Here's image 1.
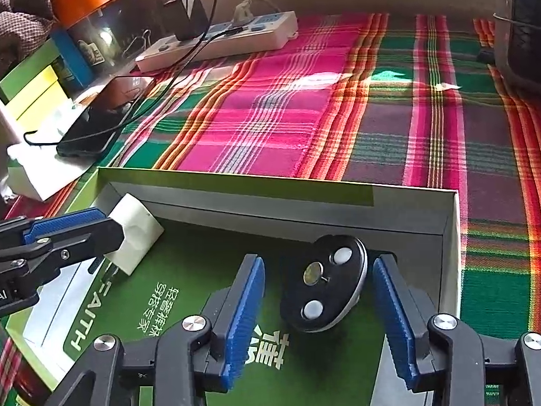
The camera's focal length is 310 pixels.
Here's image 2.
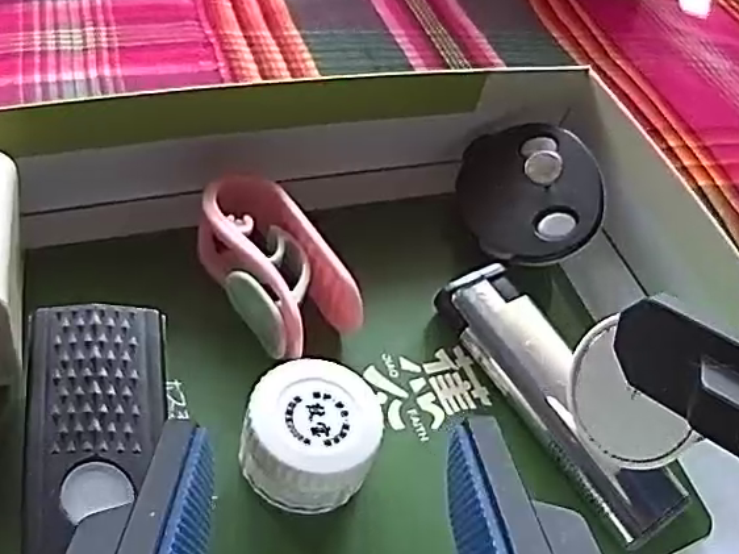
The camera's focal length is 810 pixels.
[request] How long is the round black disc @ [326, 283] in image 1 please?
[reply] 4.8 centimetres.
